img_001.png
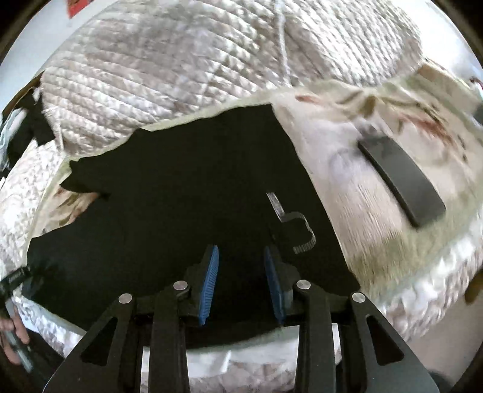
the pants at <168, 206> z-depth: 0.222 m
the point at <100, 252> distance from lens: 0.198 m
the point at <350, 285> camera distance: 0.134 m
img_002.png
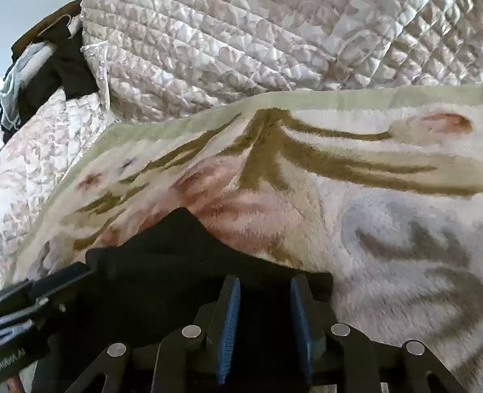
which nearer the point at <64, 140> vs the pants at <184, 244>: The pants at <184, 244>
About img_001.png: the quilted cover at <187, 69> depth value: 0.375 m
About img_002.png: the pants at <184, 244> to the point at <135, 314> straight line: 0.054 m
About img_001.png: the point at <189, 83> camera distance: 0.400 m
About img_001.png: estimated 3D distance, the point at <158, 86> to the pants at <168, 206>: 0.397 m
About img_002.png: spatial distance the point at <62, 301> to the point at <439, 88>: 0.442 m
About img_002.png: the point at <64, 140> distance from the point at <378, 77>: 0.587 m
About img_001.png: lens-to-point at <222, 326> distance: 0.136 m
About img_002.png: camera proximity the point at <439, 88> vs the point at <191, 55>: The point at <439, 88>
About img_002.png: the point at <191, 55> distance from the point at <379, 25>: 0.310 m
